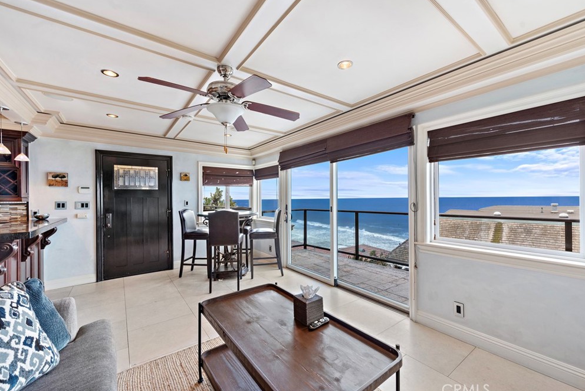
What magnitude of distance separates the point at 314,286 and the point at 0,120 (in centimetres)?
455

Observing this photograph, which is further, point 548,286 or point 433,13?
point 548,286

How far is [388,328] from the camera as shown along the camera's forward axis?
2480 mm

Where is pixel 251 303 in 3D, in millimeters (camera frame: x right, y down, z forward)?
(-324, 852, 1925)

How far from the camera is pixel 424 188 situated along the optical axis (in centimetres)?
254

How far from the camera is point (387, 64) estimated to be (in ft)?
6.59

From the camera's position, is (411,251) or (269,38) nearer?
(269,38)

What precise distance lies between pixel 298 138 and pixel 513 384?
3.59 metres

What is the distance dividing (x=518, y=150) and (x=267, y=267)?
394 centimetres

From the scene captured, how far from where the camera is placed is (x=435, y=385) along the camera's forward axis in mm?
1733

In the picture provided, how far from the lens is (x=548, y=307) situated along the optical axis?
184 cm

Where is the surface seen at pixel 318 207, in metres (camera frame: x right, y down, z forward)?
(0.55, 0.26, 5.24)

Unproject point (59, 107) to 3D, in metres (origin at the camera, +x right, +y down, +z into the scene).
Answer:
(-2.76, -1.04, 2.90)

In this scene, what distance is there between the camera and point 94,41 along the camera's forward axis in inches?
66.2

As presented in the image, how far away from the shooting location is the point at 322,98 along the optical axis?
105 inches

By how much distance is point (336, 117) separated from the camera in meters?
3.29

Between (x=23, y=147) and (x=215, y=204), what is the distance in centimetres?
288

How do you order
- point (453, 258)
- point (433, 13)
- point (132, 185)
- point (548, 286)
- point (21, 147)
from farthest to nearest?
point (132, 185) > point (21, 147) > point (453, 258) > point (548, 286) > point (433, 13)

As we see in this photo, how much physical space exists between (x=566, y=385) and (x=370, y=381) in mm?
1753

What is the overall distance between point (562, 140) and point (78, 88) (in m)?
4.13

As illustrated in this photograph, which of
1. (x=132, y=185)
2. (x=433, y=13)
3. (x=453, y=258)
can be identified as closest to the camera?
(x=433, y=13)

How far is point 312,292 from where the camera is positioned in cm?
167

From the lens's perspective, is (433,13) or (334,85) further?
(334,85)
